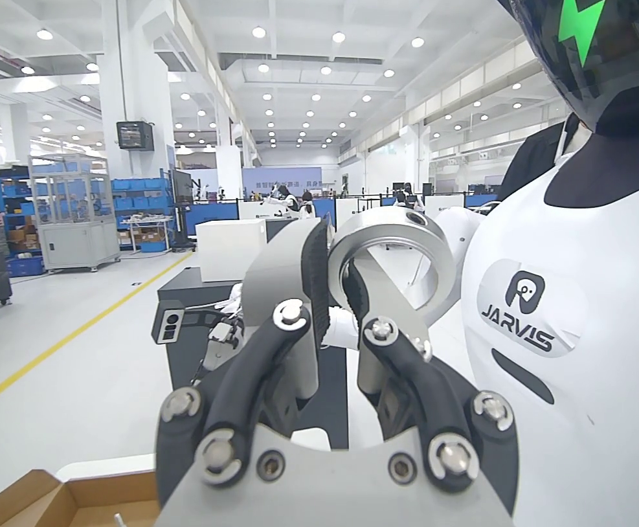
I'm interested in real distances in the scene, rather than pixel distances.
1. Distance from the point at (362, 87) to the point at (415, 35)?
They're about 180.0 cm apart.
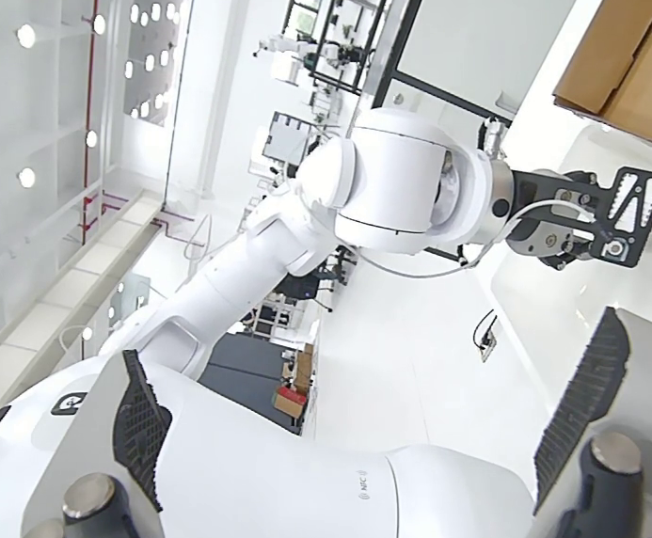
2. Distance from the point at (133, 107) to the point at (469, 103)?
They're about 710.6 cm apart.
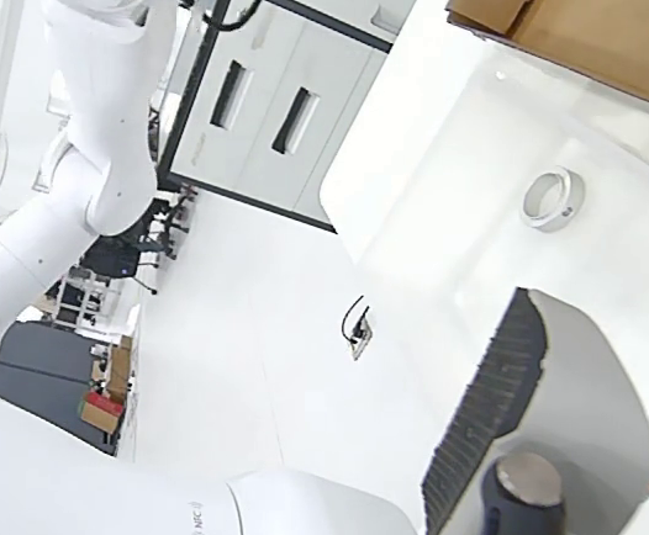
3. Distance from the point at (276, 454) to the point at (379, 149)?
They're about 200.1 cm apart.
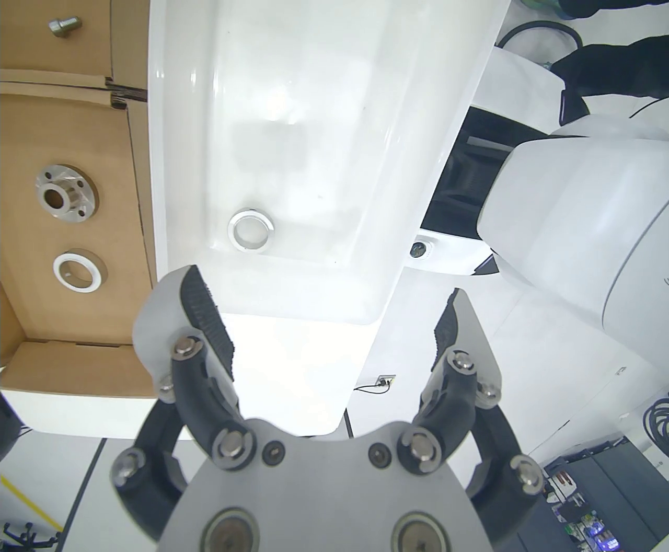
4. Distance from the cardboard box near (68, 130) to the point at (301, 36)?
They're about 22.1 cm apart.
